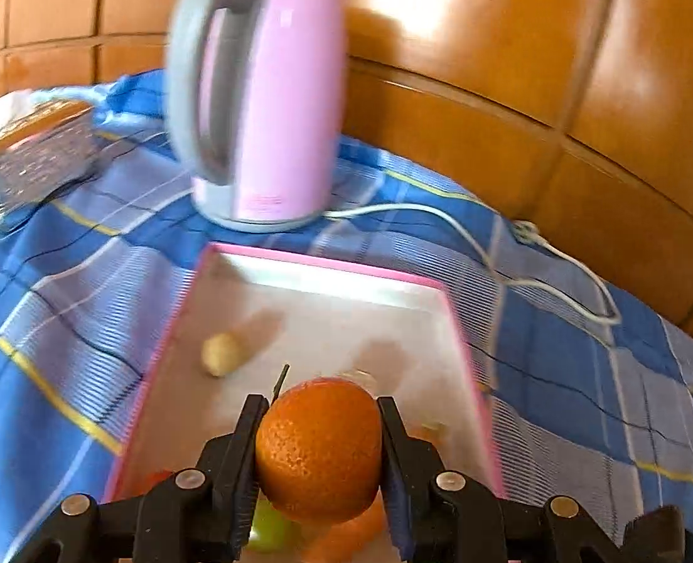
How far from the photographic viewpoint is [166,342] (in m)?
0.20

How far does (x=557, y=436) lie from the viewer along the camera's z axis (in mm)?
252

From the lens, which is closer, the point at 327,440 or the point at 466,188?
the point at 327,440

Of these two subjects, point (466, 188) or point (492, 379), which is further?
point (466, 188)

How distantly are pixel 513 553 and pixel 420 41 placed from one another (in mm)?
510

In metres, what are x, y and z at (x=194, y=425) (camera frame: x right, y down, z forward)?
(-0.083, 0.079, 0.190)

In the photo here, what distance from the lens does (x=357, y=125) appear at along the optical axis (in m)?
0.50

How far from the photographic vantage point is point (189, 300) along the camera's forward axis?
239 millimetres

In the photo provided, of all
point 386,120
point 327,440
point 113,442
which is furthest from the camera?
point 386,120

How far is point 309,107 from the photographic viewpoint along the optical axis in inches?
11.92

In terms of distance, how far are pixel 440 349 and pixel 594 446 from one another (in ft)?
0.54

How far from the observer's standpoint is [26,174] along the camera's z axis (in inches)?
11.19

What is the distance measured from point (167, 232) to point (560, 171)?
48.6cm

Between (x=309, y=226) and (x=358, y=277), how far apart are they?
0.10 m

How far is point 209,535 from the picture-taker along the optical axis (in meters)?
0.06

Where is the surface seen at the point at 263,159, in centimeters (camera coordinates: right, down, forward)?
(-6.9, -10.4, 31.0)

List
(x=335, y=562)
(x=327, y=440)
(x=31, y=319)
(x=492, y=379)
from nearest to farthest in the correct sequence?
(x=327, y=440)
(x=335, y=562)
(x=31, y=319)
(x=492, y=379)

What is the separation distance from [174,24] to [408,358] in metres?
0.29

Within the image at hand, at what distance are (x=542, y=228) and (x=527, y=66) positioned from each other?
228mm

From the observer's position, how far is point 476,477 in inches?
7.49

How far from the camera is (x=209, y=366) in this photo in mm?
211

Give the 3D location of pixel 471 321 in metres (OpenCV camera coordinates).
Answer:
(0.111, 0.034, 0.329)

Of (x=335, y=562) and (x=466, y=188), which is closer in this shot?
(x=335, y=562)
